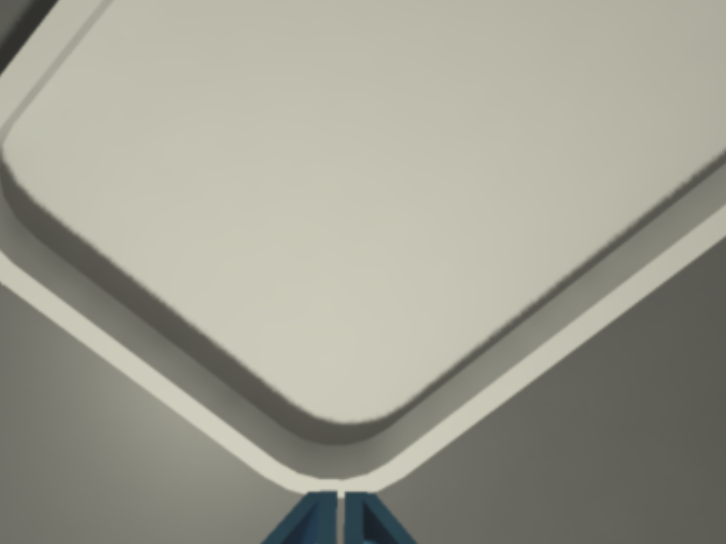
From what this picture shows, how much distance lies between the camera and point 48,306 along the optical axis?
0.21m

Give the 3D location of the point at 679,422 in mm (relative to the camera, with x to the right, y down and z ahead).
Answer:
(95, 45, 246)

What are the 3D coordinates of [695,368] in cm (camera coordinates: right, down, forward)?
(9.7, 2.8, 23.7)

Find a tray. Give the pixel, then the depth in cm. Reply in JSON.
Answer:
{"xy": [446, 84], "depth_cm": 19.6}

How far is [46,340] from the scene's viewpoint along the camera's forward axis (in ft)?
0.78

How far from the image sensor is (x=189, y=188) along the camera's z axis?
210 millimetres

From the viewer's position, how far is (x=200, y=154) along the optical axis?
0.675ft

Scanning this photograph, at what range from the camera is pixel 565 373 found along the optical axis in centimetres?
23.9

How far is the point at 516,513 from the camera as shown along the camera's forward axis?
26.5 centimetres

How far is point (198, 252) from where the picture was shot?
0.719 ft

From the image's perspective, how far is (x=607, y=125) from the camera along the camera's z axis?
200mm
